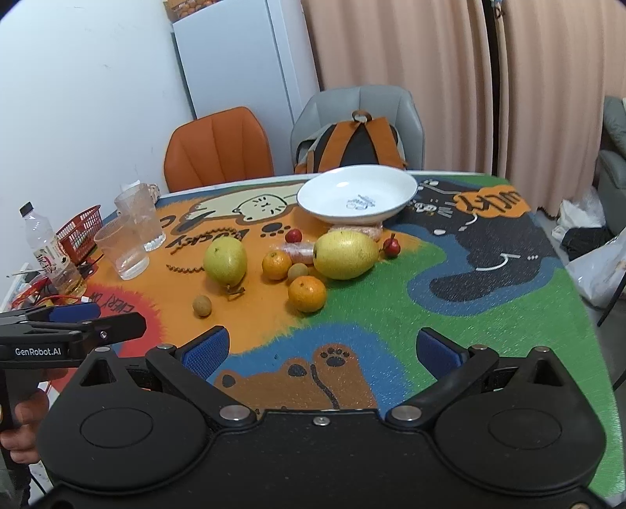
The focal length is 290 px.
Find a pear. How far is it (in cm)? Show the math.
Pixel: (226, 261)
Edge pixels: (208, 246), (245, 275)
Size in the image = √((245 − 208)² + (275 − 246)²) = 47 px
Physical size ≈ 6.4 cm
Depth = focal length × physical size / size in the image = 290 × 6.4 / 47 = 39.5 cm
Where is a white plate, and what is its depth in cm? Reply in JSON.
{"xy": [356, 196], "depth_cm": 53.2}
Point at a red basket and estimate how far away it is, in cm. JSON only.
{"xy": [80, 233], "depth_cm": 60.1}
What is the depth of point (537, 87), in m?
1.077
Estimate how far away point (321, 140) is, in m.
0.915
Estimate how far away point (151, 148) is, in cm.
101.5
